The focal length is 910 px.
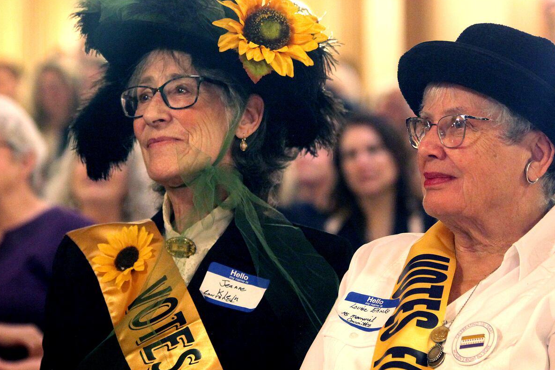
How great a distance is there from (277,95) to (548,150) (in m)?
0.92

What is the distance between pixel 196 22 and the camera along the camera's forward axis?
8.71 feet

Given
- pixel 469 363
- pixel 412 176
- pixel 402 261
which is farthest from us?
pixel 412 176

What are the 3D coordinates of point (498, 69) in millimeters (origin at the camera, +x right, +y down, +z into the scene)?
(522, -273, 2162)

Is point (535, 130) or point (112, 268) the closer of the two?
point (535, 130)

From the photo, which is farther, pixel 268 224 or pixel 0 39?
pixel 0 39

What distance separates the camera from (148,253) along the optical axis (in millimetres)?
2755

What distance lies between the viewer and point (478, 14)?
743 centimetres

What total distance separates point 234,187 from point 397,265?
1.84 ft

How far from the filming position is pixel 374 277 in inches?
96.6

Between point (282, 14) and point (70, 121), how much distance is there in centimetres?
84

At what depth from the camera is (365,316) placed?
2.37 meters

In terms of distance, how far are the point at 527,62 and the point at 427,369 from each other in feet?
2.52

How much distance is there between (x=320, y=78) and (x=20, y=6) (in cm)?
1170

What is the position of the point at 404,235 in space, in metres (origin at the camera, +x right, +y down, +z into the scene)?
(0.36, 0.14, 2.59)

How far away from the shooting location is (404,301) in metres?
2.30

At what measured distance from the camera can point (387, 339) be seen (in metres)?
2.24

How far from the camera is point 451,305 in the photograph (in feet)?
7.36

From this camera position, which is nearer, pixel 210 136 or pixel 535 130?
pixel 535 130

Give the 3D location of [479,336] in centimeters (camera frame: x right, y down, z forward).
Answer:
(46, 35, 208)

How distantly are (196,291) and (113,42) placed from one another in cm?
80

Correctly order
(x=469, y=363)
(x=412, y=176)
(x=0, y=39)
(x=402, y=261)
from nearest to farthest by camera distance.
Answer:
1. (x=469, y=363)
2. (x=402, y=261)
3. (x=412, y=176)
4. (x=0, y=39)

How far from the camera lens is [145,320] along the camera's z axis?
105 inches
